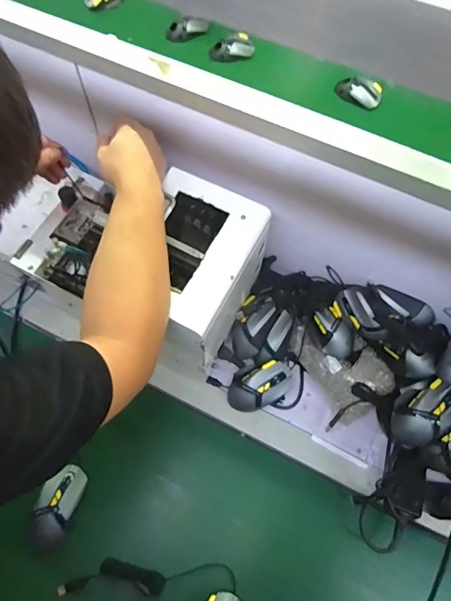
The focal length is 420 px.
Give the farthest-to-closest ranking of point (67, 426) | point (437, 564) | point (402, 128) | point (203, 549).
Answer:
point (402, 128)
point (203, 549)
point (437, 564)
point (67, 426)

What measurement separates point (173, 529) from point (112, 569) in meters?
0.28

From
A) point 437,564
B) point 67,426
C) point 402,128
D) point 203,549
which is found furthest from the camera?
point 402,128

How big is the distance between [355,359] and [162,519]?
1.945 ft

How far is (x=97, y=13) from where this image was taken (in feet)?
4.18

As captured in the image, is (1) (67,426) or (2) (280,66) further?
(2) (280,66)

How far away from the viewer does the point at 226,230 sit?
597 mm

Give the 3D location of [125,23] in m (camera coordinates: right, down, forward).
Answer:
(-0.298, -0.829, 1.270)

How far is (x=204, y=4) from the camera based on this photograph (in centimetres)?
11.9

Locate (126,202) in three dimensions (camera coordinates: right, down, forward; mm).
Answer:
(-124, -123, 531)

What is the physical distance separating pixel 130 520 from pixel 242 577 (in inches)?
11.15

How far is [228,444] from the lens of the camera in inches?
38.38

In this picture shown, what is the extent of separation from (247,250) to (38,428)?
36.1 centimetres

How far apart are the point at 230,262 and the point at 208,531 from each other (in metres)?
0.66

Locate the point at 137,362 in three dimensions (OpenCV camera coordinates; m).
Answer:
(-0.096, 0.068, 0.462)

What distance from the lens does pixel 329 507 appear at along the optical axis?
0.82 m

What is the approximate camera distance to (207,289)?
565 millimetres

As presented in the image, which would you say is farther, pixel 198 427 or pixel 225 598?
pixel 198 427

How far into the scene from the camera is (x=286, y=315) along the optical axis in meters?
0.76

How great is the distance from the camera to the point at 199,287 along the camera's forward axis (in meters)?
0.56

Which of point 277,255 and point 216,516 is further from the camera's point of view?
point 216,516

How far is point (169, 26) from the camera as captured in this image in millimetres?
1218

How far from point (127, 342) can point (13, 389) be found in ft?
0.45
